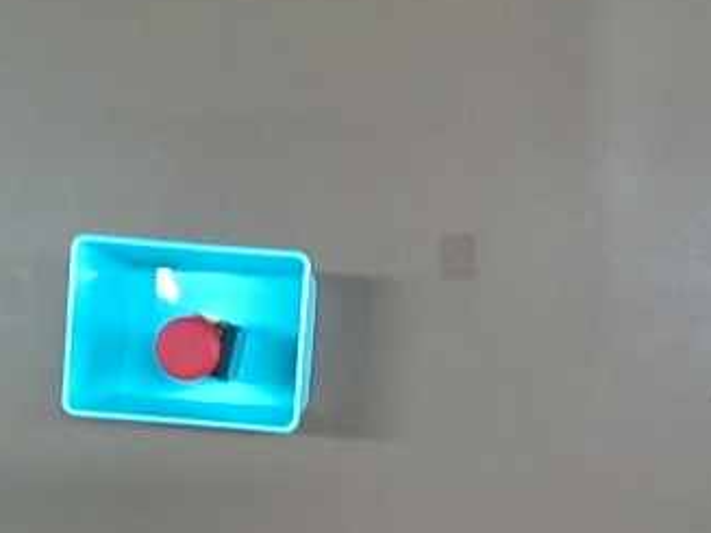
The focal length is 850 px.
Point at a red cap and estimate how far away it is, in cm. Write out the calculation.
Pixel: (188, 342)
Edge pixels: (155, 348), (220, 348)
Apparent size = 220 − 155 = 65 px
Actual size ≈ 3.8 cm
Depth = focal length × actual size ÷ apparent size = 850 × 3.8 ÷ 65 = 49.7 cm
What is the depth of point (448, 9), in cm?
56.4
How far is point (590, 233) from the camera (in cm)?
57.1
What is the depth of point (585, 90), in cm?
56.7
